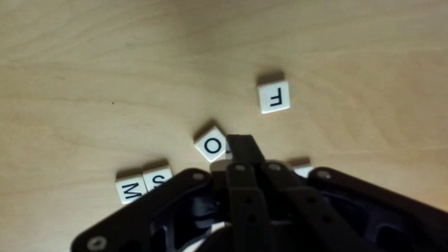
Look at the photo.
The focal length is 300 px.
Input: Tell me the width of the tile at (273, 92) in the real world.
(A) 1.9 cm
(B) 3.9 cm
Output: A
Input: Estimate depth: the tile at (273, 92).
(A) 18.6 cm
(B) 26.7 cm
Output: A
